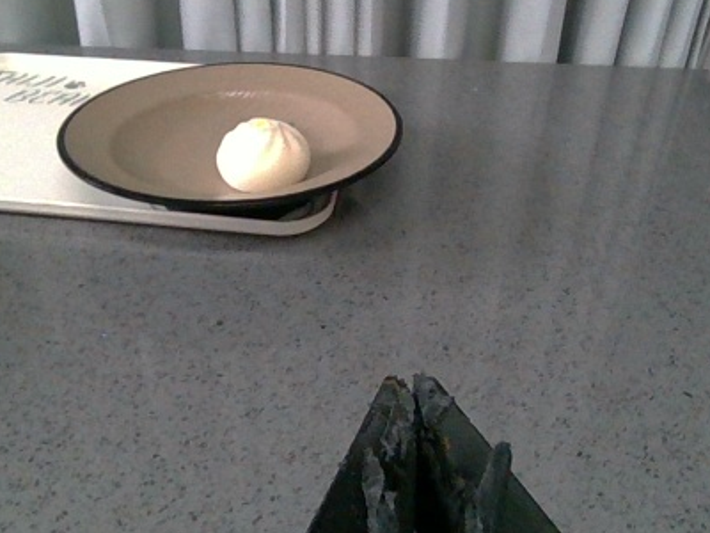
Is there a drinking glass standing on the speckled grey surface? No, there is no drinking glass on it.
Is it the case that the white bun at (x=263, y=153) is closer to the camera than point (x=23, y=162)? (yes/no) yes
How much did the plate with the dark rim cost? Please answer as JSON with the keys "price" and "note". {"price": null, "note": "The photo doesn't show what the plate cost, so I can't tell."}
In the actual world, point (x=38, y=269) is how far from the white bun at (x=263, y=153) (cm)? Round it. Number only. 15
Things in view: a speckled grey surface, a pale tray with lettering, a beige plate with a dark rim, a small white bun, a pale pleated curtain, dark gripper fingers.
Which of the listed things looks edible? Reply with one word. Bun
